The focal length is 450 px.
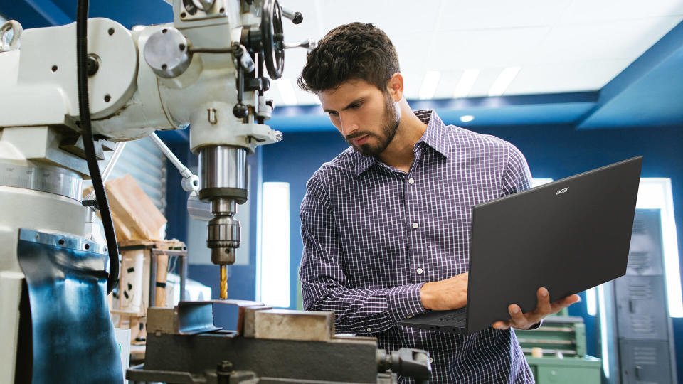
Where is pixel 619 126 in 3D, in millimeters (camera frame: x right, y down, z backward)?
(2970, -696, -4781)

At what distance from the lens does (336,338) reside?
604 mm

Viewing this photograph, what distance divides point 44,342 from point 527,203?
79 cm

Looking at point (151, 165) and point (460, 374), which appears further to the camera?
point (151, 165)

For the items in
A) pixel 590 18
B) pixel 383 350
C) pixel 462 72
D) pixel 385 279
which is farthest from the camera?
pixel 462 72

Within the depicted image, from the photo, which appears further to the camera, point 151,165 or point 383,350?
point 151,165

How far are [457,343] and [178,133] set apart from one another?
4080mm

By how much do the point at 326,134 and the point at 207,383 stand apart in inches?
186

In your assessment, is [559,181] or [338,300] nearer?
[559,181]

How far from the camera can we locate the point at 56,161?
715 mm

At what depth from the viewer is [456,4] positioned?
2848 millimetres

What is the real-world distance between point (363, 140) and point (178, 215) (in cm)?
420

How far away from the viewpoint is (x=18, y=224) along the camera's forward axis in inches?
25.2

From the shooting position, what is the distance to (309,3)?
9.41 feet

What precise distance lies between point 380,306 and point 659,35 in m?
3.40

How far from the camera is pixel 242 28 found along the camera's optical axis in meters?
0.68

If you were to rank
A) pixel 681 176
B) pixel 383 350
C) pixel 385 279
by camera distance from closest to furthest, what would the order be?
pixel 383 350
pixel 385 279
pixel 681 176

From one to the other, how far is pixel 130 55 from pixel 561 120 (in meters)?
4.93

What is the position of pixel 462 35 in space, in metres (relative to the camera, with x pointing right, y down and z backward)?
(0.87, -1.12, -3.22)

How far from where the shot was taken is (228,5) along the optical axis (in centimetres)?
67

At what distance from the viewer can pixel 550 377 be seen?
360 cm

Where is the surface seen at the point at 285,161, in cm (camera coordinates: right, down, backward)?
(-65, -36, -520)

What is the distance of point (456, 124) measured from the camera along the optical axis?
4.81 metres
